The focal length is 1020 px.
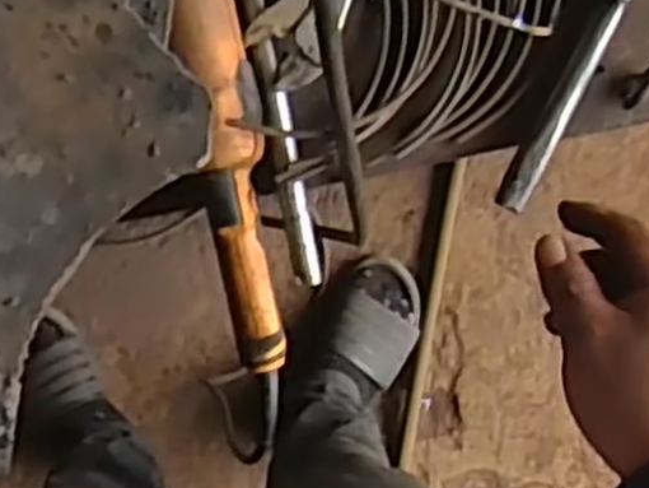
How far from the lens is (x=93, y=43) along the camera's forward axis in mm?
348

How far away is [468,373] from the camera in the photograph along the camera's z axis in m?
1.15

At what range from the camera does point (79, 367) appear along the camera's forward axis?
3.580 ft

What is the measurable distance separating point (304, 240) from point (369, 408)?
50.8 centimetres

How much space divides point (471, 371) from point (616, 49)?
1.853ft

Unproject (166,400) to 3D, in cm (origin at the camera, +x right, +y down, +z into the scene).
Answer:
(-17.3, 17.1, 113.7)

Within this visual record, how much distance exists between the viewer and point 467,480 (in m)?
1.15

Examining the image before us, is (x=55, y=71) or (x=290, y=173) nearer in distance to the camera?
(x=55, y=71)

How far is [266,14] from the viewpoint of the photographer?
62.6cm

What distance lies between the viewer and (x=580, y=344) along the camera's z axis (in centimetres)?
41.9

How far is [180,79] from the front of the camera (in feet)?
1.14

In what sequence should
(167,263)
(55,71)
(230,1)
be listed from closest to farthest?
(55,71), (230,1), (167,263)

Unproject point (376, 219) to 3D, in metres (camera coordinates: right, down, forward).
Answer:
(0.058, -0.027, 1.137)

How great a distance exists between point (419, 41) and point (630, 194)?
558 millimetres

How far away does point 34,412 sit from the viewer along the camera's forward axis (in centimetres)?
108.8

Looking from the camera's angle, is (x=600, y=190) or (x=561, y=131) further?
(x=600, y=190)

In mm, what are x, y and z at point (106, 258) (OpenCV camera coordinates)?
(-238, 15, 1134)

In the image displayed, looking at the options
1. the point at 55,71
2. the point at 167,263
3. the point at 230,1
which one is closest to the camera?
the point at 55,71

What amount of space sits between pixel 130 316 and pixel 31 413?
0.463 feet

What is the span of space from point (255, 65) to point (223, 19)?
0.04 m

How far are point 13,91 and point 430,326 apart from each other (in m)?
0.83

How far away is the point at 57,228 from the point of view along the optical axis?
1.141 ft

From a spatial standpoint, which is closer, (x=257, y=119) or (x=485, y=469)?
(x=257, y=119)
